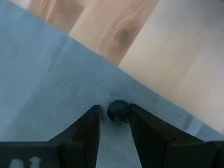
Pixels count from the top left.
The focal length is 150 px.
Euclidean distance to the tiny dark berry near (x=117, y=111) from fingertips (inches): 0.5
